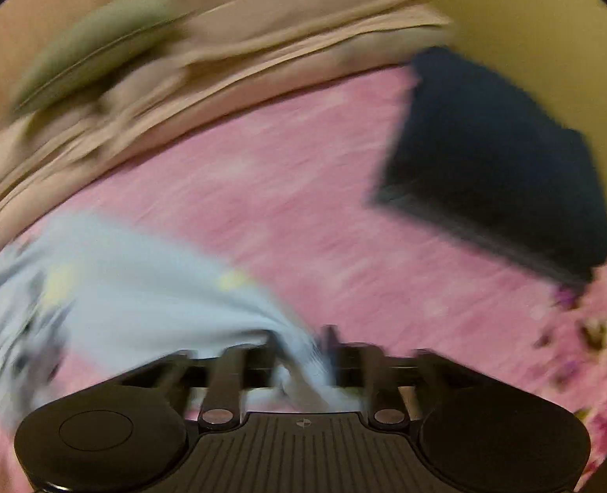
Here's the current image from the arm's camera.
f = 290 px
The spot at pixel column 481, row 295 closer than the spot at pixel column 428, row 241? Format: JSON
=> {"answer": true}
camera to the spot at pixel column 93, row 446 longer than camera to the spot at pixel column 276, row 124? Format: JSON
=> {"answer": false}
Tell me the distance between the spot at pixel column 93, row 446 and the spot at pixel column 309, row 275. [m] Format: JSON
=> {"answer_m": 0.261}
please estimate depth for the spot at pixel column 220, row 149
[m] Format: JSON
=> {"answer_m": 0.423}
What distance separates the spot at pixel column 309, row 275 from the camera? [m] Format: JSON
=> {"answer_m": 0.292}
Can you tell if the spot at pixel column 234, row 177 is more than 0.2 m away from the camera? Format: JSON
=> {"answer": true}
